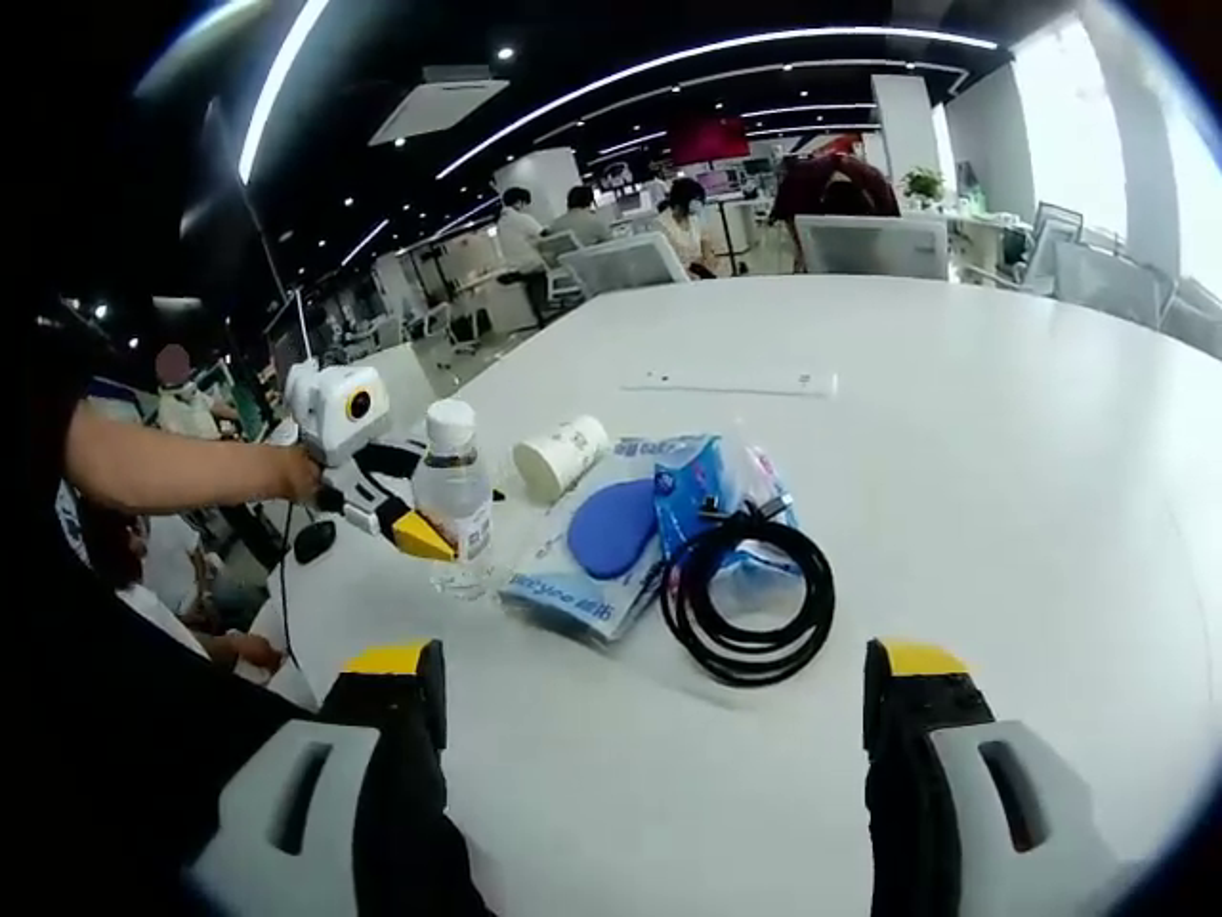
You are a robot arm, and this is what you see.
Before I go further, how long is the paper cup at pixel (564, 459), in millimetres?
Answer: It's about 101 millimetres long.
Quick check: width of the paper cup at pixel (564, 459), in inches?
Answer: It's about 2.2 inches across.
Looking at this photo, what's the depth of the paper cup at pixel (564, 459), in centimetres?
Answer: Depth: 40.4 centimetres.
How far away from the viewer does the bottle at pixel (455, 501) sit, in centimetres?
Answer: It's roughly 25.0 centimetres from the lens.
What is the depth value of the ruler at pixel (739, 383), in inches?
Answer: Somewhere near 20.6 inches.
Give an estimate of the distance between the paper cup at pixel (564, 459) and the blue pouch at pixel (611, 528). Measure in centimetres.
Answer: Close to 9.8 centimetres.
